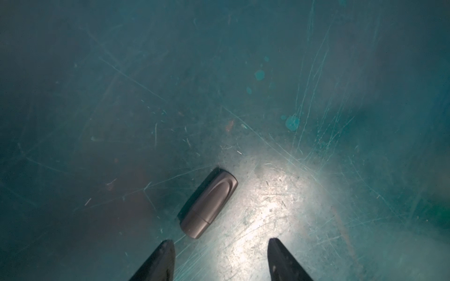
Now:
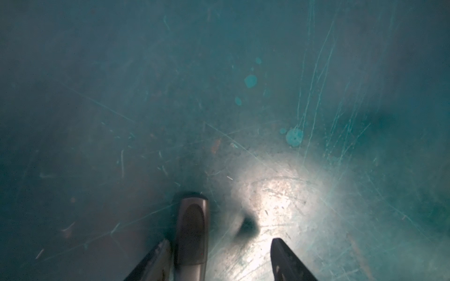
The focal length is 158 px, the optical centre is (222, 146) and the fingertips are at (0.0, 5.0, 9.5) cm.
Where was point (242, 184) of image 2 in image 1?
[249, 158]
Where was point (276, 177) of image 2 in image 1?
[276, 155]
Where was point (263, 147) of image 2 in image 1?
[267, 129]
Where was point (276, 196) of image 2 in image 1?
[275, 170]
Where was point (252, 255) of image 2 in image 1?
[254, 217]
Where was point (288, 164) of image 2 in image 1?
[286, 144]
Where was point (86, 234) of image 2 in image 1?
[124, 188]
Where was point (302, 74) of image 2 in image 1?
[301, 72]
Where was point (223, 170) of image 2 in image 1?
[234, 145]
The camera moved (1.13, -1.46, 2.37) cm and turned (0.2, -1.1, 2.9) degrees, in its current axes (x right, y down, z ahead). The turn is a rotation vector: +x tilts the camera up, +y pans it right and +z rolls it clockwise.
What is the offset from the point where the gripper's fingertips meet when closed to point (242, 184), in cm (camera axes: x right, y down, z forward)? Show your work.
Same point in image 1: (249, 158)
Lens distortion: small
Corrected for the turn = (249, 158) rotated by (-0.2, 1.1, -2.9) degrees = (253, 157)
Parallax in y = 157 - 184 = -27 px
Pixels from centre = 157 - 146 = 11 px
Depth = (focal length * move down - pixels from centre * move ahead) / parallax = (158 * (-1.46) - 11 * 2.37) / (-27) = (-230.68 - 26.07) / (-27) = -256.75 / (-27) = 9.5 cm
Right of the camera ≈ 1.2 cm
Down from the camera ≈ 2.1 cm
Offset = (right, down, depth) - fingertips = (1.2, 2.1, 9.5) - (0.0, 5.0, 9.5) = (1.2, -2.9, 0.0) cm
Would closing now pinch that exact spot? no
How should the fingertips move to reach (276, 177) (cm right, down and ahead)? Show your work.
Same point in image 1: (276, 155)
Lens distortion: small
Corrected for the turn = (276, 155) rotated by (-0.2, 1.1, -2.9) degrees = (280, 153)
Parallax in y = 153 - 177 = -24 px
Pixels from centre = 153 - 146 = 7 px
Depth = (focal length * move down - pixels from centre * move ahead) / parallax = (158 * (-1.46) - 7 * 2.37) / (-24) = (-230.68 - 16.59) / (-24) = -247.27 / (-24) = 10.3 cm
Right of the camera = (x - centre x) * depth / focal length = (276 - 222) * 10.3 / 158 = 3.5 cm
Down from the camera = (y - centre y) * depth / focal length = (177 - 146) * 10.3 / 158 = 2.0 cm
Offset = (right, down, depth) - fingertips = (3.5, 2.0, 10.3) - (0.0, 5.0, 9.5) = (3.5, -3.0, 0.8) cm
Would closing now pinch that exact spot? no
